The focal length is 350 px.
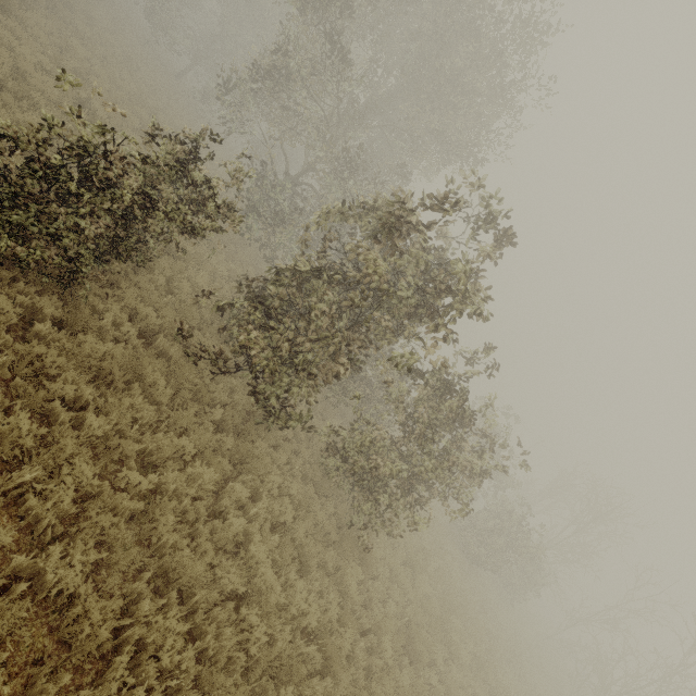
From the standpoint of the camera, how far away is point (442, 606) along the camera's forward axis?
1224cm

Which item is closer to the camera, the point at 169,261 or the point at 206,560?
the point at 206,560

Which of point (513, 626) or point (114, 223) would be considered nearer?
point (114, 223)

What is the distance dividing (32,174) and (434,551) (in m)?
18.0

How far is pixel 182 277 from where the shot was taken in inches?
386

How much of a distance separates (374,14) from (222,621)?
20.2 metres

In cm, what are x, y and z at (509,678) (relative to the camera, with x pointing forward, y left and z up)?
(1411, -655, -1338)

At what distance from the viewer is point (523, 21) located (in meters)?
14.1

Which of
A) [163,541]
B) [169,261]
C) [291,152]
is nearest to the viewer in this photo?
[163,541]

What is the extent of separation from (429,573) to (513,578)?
40.6 feet

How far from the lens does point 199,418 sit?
25.8 feet

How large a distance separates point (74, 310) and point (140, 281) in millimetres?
2338

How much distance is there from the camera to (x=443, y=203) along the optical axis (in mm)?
5270

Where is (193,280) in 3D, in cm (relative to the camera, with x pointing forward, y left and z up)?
(1088, 485, 213)

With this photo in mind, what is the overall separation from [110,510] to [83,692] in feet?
6.39

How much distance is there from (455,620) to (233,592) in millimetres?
10390

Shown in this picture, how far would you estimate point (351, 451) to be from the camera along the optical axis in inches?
344

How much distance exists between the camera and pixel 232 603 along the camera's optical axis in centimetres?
555

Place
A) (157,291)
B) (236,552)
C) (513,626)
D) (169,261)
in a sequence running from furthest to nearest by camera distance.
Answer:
(513,626), (169,261), (157,291), (236,552)

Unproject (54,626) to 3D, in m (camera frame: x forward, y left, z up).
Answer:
(3.86, 3.25, -3.09)

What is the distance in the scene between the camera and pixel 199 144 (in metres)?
6.80

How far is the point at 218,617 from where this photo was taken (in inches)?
206

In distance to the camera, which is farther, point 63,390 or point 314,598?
point 314,598
